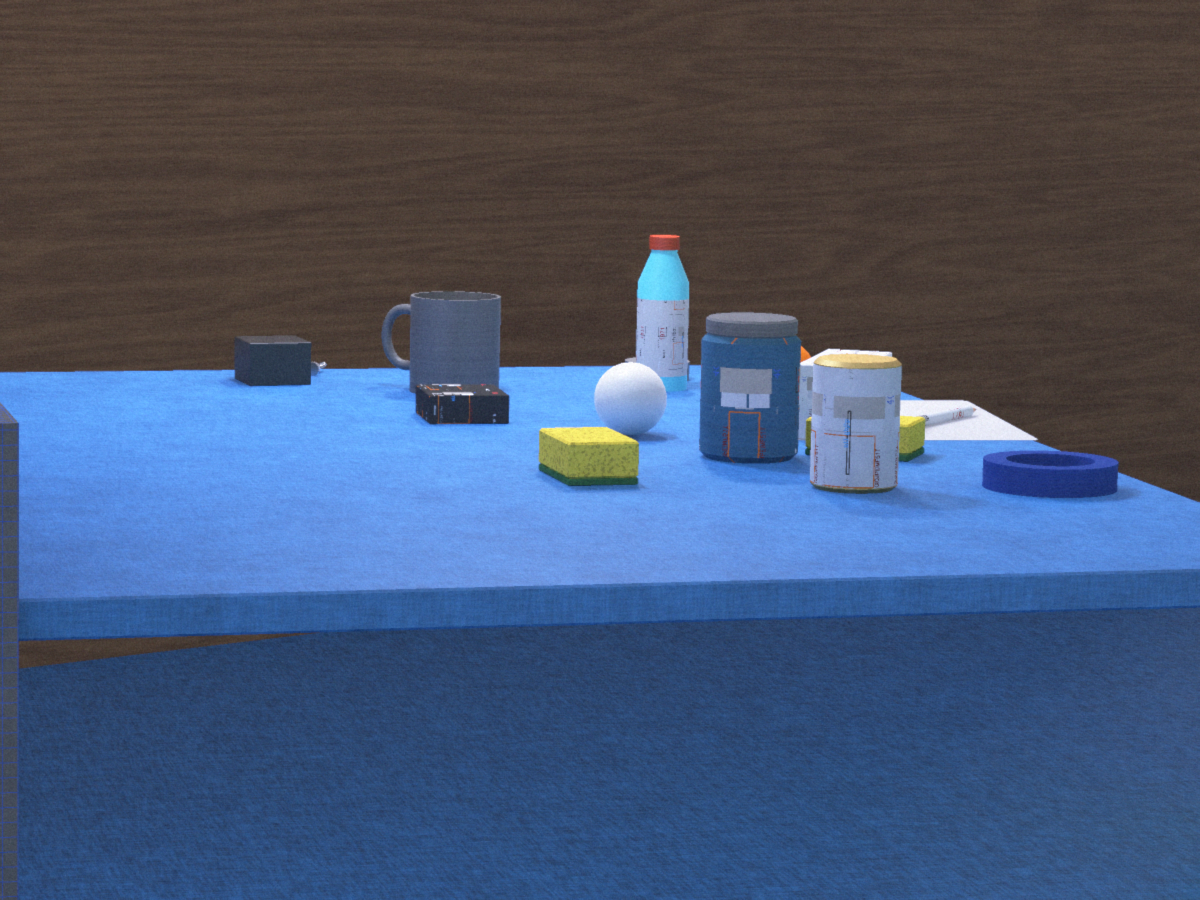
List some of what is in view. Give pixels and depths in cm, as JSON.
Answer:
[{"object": "ball", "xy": [630, 398], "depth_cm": 351.9}]

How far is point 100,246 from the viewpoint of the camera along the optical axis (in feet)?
22.129

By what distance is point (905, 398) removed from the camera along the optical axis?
3.872 metres

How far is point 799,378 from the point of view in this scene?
3.408 meters

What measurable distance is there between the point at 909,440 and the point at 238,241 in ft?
11.946

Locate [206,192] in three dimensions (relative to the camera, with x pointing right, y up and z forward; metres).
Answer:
(-0.698, 0.457, 6.868)

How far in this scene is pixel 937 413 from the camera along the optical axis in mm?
3676

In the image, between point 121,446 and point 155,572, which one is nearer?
point 155,572

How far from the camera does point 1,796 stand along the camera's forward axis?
8.737 feet

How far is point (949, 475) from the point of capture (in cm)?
334.4

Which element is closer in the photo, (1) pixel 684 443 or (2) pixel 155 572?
(2) pixel 155 572

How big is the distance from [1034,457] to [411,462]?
0.537 m

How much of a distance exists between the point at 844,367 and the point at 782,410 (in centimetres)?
18.6

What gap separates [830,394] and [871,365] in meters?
0.042

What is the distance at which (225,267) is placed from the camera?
272.13 inches

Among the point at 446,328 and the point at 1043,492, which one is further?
the point at 446,328

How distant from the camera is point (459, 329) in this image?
12.450 ft

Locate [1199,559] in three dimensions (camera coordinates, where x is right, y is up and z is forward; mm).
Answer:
(454, -83, 2931)
